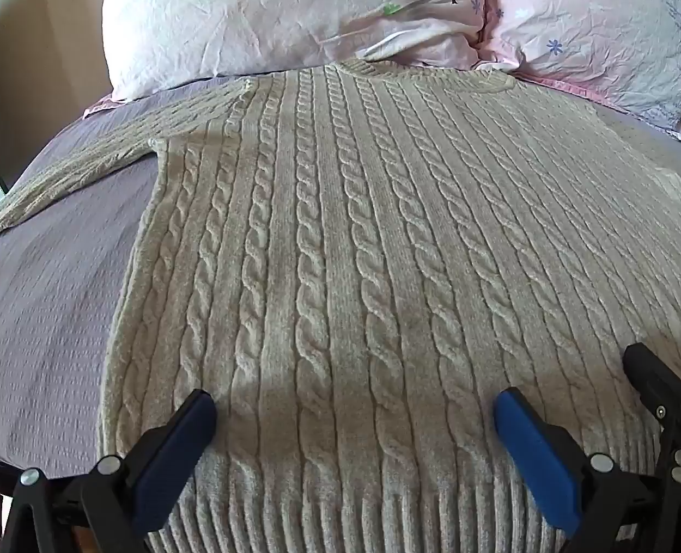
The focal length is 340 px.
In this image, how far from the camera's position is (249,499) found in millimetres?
90

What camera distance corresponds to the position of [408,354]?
12.3 cm

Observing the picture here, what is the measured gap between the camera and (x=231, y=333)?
13.0 centimetres

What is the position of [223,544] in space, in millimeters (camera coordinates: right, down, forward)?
(-41, 87, 80)

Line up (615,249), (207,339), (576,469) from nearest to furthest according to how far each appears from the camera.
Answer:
(576,469)
(207,339)
(615,249)

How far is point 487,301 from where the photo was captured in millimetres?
137

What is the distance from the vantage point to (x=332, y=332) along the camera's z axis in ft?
0.426

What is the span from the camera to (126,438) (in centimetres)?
9.8

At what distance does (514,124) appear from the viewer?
256 millimetres

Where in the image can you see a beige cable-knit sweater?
[359,252]

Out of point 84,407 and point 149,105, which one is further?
point 149,105

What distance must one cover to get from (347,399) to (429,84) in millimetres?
330

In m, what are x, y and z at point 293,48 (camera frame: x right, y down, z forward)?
(-0.059, -0.279, 0.339)

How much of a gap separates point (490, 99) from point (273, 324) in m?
0.319

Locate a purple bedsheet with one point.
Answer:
(32, 328)

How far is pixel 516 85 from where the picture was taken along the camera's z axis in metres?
0.331

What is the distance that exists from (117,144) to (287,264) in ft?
0.861

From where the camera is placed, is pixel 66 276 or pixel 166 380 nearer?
pixel 166 380
